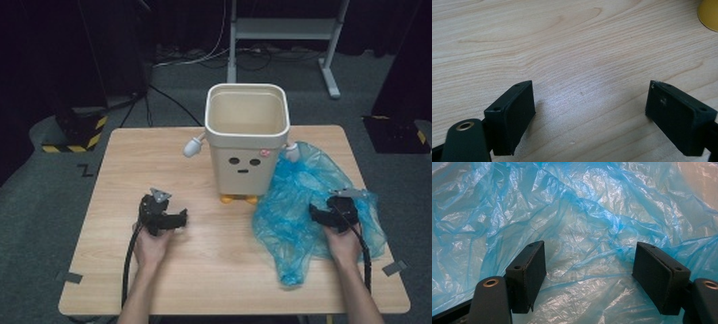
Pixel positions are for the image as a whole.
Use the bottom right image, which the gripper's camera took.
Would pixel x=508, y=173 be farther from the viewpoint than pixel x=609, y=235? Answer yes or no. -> Yes
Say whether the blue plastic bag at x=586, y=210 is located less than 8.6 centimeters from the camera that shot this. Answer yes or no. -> No
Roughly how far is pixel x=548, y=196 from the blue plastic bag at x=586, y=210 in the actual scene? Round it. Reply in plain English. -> That's roughly 4 centimeters.
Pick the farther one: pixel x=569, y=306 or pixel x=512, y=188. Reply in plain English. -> Farther: pixel x=512, y=188
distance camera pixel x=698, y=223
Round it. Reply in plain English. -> It's about 13 centimeters away.
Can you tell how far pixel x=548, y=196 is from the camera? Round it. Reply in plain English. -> Close to 14 centimeters.
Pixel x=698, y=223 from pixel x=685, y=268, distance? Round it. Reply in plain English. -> About 10 centimeters, straight-line.
